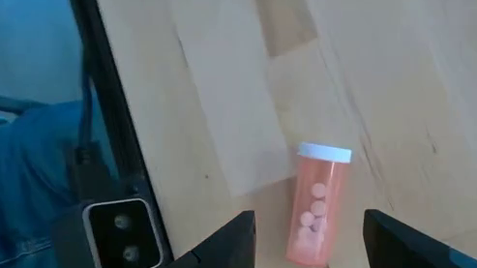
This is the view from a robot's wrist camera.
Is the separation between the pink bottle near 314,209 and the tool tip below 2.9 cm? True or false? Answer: False
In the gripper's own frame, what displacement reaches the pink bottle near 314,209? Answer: Right: 0.6 cm, down: 2.8 cm and forward: 6.2 cm
